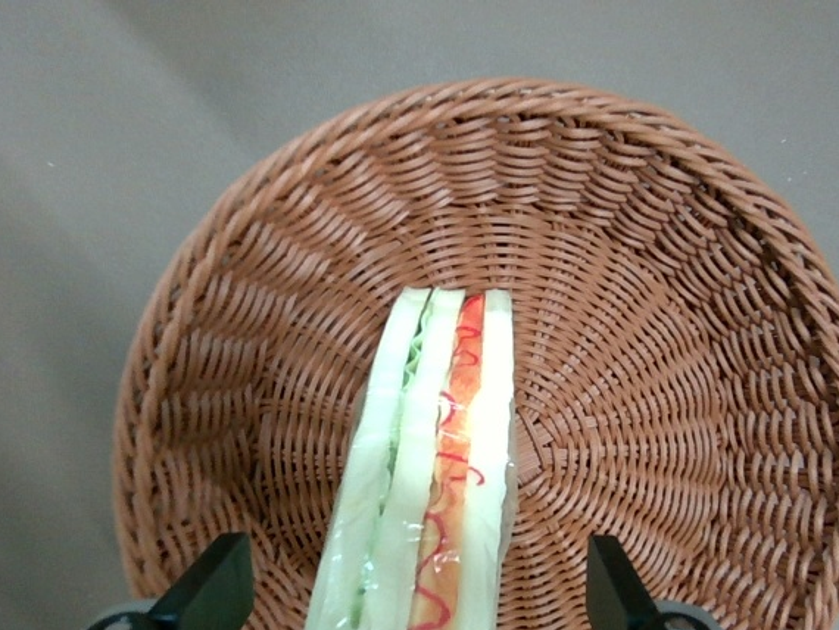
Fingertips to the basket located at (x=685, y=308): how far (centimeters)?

The basket located at (x=685, y=308) is 17 cm away.

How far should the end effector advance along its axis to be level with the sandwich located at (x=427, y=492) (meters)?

Looks like 0.01 m.

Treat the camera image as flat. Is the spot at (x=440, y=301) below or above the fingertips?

The spot at (x=440, y=301) appears above the fingertips in the camera image.

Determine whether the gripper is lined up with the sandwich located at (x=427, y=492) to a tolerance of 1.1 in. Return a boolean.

true

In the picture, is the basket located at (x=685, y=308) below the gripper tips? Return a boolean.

False.

